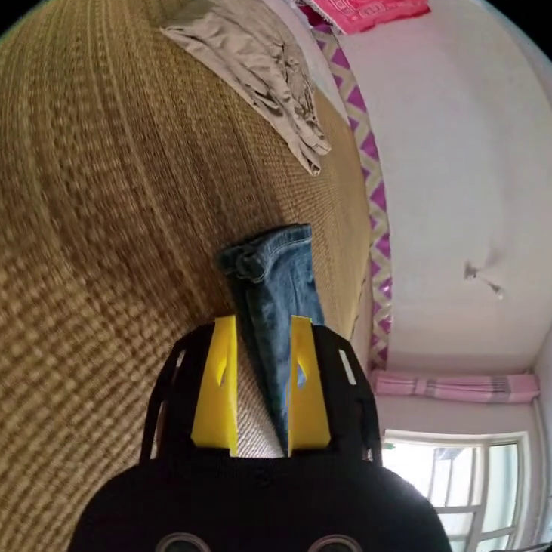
(1) Camera-to-pixel (358, 335) range, in m? Tell me briefly.
Solution: About 1.18m.
(2) Camera-to-pixel (94, 416) range, in m? Tell me briefly.
Solution: About 0.08m.
(3) Camera-to-pixel (428, 235) range, in m? Tell me briefly.
Solution: About 1.76m.
(4) Camera-to-pixel (449, 262) range, in m? Tell me briefly.
Solution: About 1.74m.
(5) Camera-to-pixel (393, 316) range, in m? Tell me briefly.
Solution: About 2.24m.
(6) Camera-to-pixel (398, 343) range, in m? Tell me briefly.
Solution: About 2.33m.
(7) In this picture, how far from the camera is pixel (307, 139), in m? Tell me briefly.
Solution: Looks like 0.41m.
